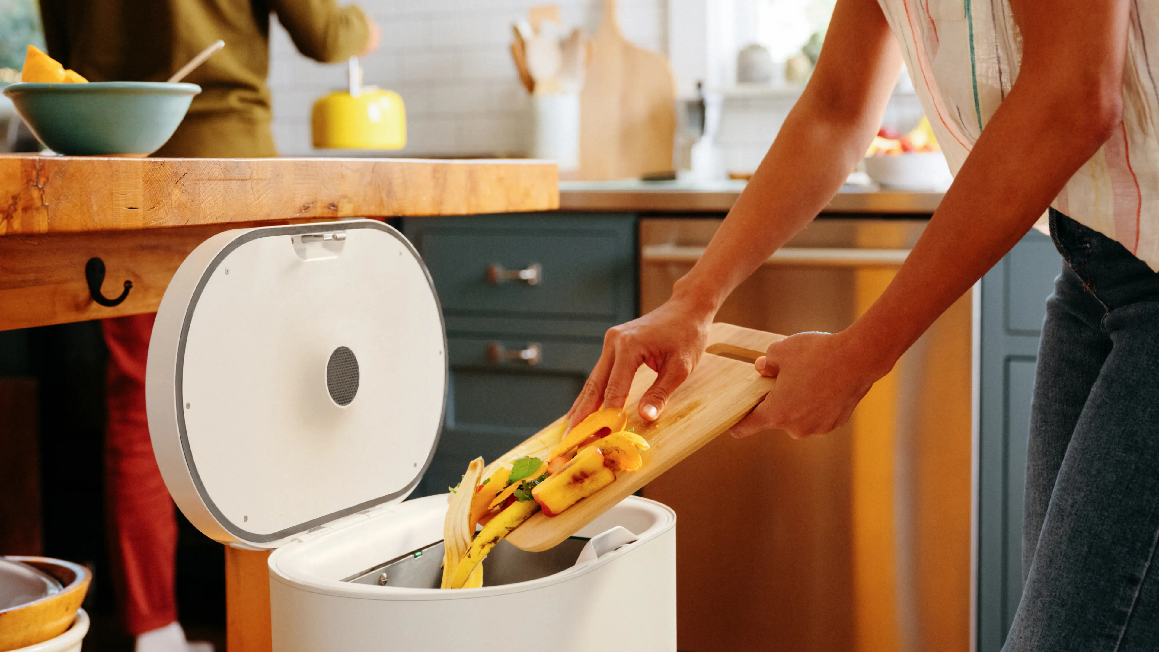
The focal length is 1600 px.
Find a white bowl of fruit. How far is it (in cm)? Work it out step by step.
Position in the image: (908, 160)
Opposite edges: (867, 153), (948, 167)
Size in the image = √((948 - 867)² + (167 - 153)²) = 82 px
Actual size ≈ 14.1 cm
Depth = focal length × actual size / size in the image = 1600 × 14.1 / 82 = 275.1 cm
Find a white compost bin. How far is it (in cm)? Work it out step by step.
Position in the image: (350, 452)
Opposite edges: (169, 284), (670, 651)
Size in the image = √((670 - 169)² + (651 - 284)²) = 621 px
Actual size ≈ 63.1 cm
Depth = focal length × actual size / size in the image = 1600 × 63.1 / 621 = 162.6 cm
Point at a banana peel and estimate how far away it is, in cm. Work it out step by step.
Position in the image: (460, 525)
Opposite edges: (448, 587), (472, 459)
Size in the image = √((472 - 448)² + (587 - 459)²) = 130 px
Actual size ≈ 12.9 cm
Depth = focal length × actual size / size in the image = 1600 × 12.9 / 130 = 158.8 cm
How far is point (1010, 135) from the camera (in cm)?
139.0
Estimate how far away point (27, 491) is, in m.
3.008
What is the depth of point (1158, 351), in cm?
138.2
